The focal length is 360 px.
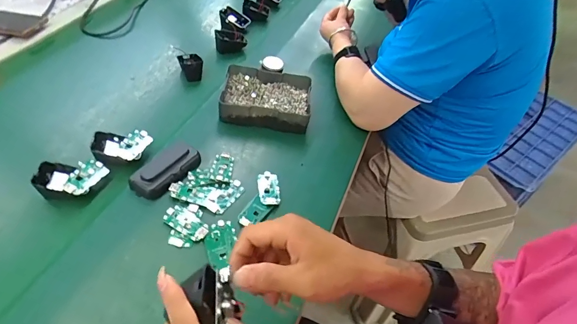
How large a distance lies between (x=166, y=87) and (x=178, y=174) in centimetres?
24.2

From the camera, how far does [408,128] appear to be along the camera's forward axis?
727 millimetres

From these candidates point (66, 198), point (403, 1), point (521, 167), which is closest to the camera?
point (66, 198)

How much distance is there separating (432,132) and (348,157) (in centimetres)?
19.6

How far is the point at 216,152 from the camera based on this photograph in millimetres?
598

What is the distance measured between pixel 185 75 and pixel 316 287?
1.815 feet

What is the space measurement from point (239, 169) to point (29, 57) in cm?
56.1

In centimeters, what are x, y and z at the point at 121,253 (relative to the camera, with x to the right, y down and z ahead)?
(-21.3, 11.7, 46.5)

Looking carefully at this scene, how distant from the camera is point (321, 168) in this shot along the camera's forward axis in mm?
607

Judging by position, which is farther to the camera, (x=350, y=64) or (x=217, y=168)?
(x=350, y=64)

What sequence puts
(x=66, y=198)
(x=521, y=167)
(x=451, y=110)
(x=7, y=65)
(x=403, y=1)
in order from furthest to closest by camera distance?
(x=521, y=167)
(x=403, y=1)
(x=7, y=65)
(x=451, y=110)
(x=66, y=198)

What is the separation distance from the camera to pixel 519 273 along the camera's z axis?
368 millimetres

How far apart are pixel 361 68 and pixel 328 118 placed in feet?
0.40

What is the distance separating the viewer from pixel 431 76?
1.902 ft

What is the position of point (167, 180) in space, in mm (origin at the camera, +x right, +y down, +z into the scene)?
(-177, 26, 528)

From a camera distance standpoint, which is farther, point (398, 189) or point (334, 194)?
point (398, 189)

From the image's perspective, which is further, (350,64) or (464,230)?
(464,230)

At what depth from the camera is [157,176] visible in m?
0.53

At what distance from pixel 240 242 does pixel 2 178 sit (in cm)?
74.0

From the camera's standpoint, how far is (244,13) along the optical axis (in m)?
0.90

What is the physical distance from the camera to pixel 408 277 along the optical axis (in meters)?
0.34

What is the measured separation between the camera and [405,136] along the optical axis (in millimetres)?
739

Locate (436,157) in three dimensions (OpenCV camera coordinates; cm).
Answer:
(29.7, -0.9, 72.9)
